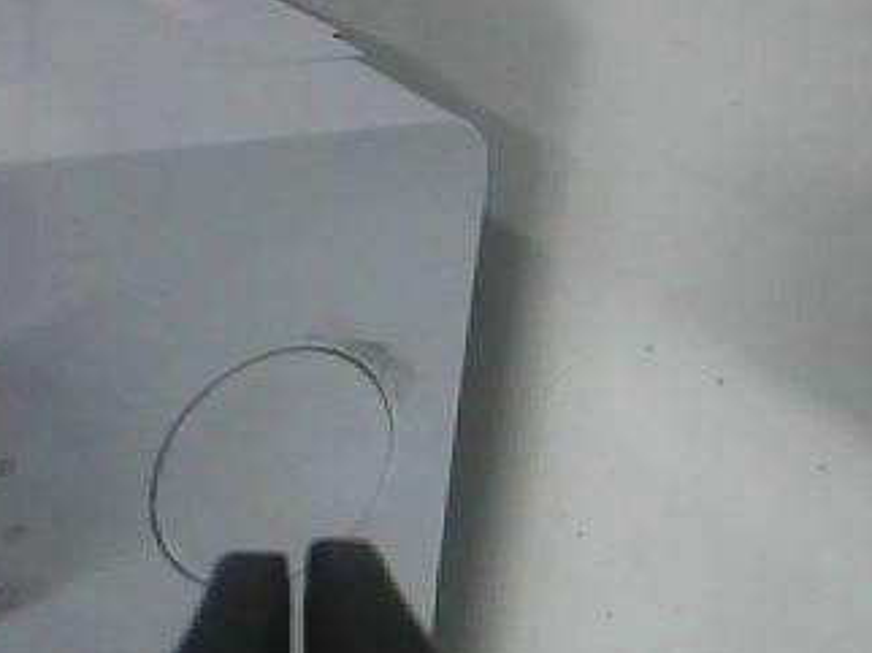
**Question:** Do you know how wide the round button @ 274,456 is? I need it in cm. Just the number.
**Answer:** 3.4

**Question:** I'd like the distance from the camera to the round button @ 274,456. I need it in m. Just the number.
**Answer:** 0.168

